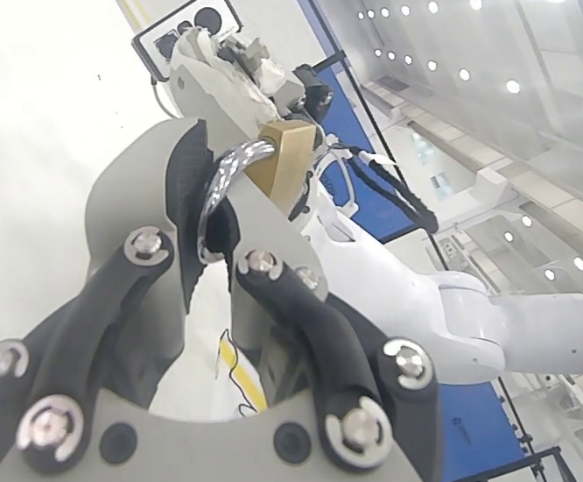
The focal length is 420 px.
Measure how much further back point (459, 47) is relative to point (277, 265). Measure in feet. Roughly is fine. 20 ft.
Is point (143, 222) more distant from the camera than 0.6 ft? No.
Give me the depth of point (341, 71). Measure in feet. Roughly is fine. 10 ft.
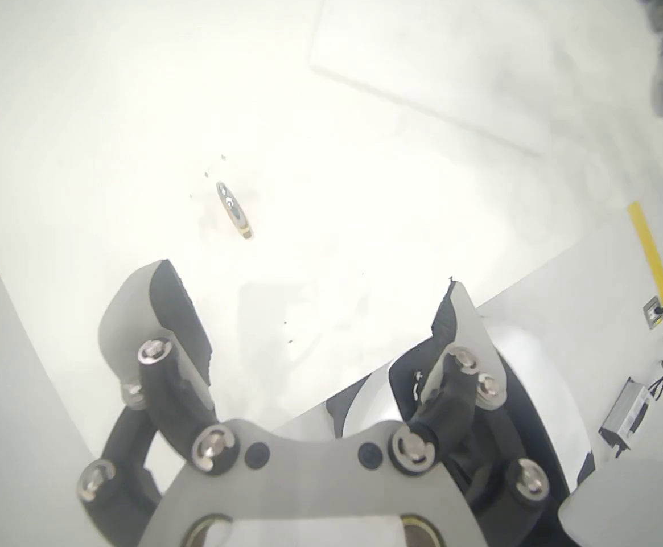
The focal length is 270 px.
Is point (131, 353) more distant from the camera than 0.5 ft? No.
Give me the depth of point (586, 93). Measure in feet. Roughly is fine. 1 ft.
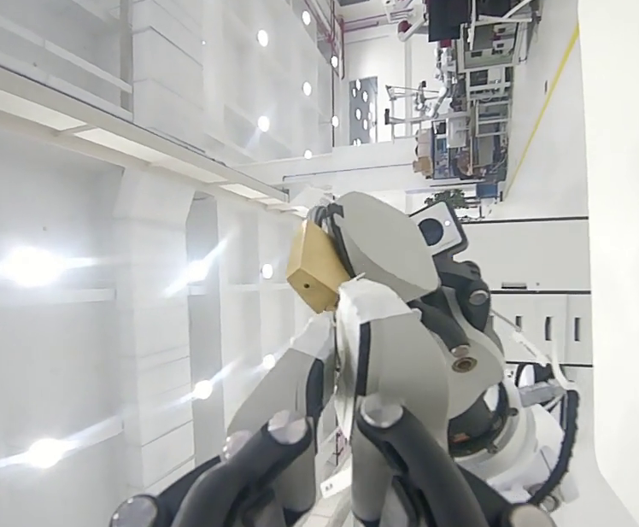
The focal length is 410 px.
Is point (560, 265) more distant from the camera than 3 ft? Yes.
